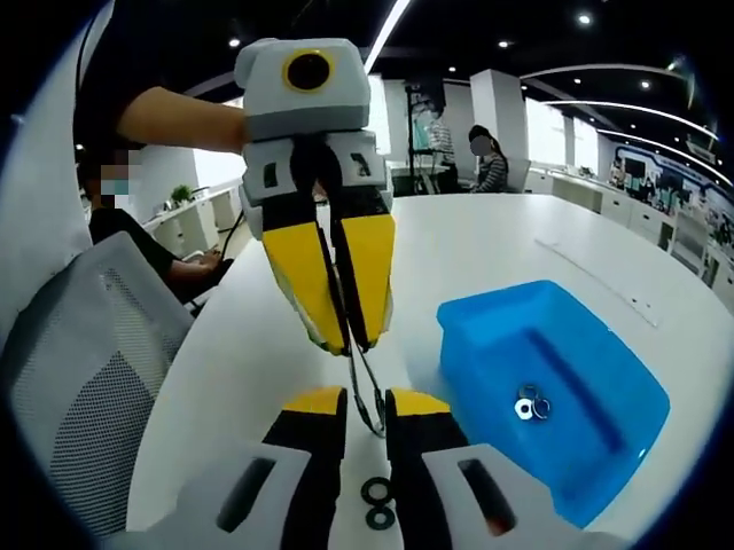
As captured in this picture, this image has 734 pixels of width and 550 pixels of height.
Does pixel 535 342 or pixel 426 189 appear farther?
pixel 426 189

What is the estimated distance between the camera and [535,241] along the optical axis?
0.377 meters

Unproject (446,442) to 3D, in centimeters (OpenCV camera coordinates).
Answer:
(2.5, 5.3, 6.2)

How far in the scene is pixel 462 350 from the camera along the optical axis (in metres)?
0.133

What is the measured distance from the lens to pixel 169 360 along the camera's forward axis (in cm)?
20.6

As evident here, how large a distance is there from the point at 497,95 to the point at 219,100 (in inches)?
195.22

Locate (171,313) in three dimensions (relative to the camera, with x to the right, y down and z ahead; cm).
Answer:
(-24.4, 4.2, 22.5)

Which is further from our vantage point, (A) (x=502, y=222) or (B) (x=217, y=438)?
(A) (x=502, y=222)

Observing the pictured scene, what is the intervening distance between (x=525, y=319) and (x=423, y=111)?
194.8 cm

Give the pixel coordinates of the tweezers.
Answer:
(361, 408)

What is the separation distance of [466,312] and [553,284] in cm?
9.3

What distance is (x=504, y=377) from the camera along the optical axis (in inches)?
6.03

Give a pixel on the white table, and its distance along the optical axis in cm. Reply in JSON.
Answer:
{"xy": [231, 379], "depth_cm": 17.3}

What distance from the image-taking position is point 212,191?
3.786m

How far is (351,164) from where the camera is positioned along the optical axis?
0.114 metres

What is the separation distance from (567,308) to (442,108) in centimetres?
192.0

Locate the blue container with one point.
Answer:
[574, 487]

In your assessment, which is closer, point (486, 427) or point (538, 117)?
point (486, 427)

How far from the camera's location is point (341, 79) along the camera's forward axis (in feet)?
0.330

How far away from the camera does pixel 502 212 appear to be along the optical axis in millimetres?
552
